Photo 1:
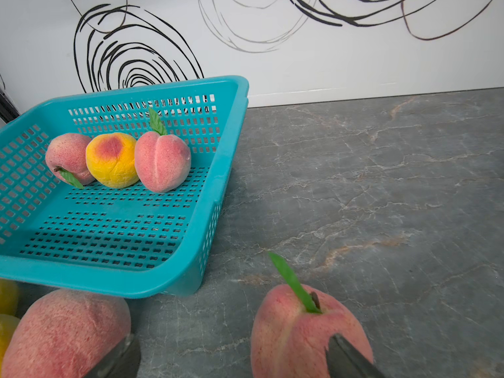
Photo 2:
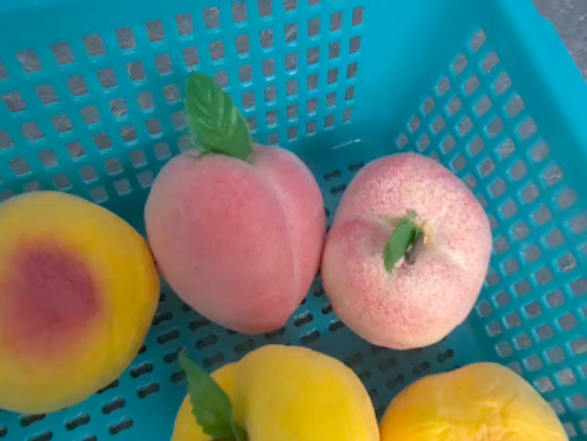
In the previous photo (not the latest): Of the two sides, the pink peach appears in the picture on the left.
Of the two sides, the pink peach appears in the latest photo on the right.
